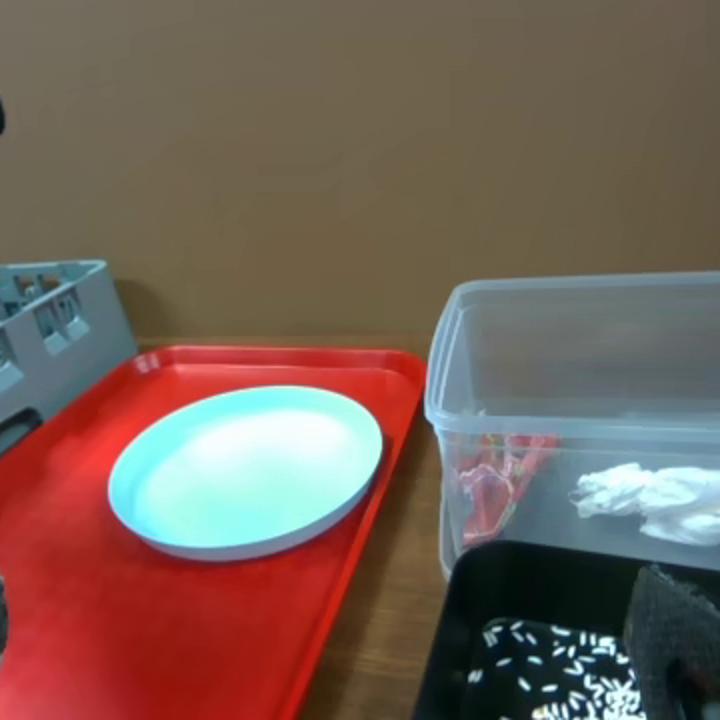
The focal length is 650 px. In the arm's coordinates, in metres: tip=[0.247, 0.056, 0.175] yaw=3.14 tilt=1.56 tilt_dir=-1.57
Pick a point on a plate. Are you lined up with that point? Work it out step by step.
Plate: at (245, 473)
Spot straight below the gripper: below the image
Error right in the image ≈ -0.075 m
Error up in the image ≈ 0.305 m
Image right, in the arm's axes = (cos(yaw), sin(yaw)) = (cos(3.14), sin(3.14)) = (-1.000, 0.002)
Image up, in the arm's axes = (-sin(yaw), cos(yaw)) = (-0.002, -1.000)
Move = error right × image right + error up × image up = -0.075 × (-1.000, 0.002) + 0.305 × (-0.002, -1.000) = (0.074, -0.305) m
Goal = tip + move = (0.247, 0.056) + (0.074, -0.305) = (0.321, -0.249) m
Distance to move = √(0.074² + (-0.305)²) = 0.314 m
Lined up (within 0.02 m)? 0.314 ≥ 0.02, so no
